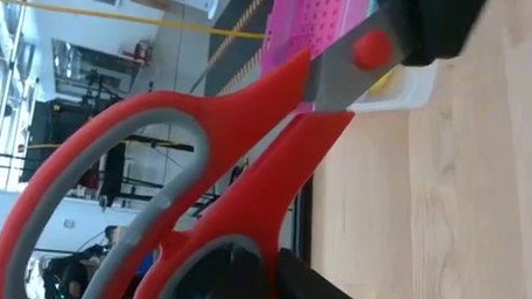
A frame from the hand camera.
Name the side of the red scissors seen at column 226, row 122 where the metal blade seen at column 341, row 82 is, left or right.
right
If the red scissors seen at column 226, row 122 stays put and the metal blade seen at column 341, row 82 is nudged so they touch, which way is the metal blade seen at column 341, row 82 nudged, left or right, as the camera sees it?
left
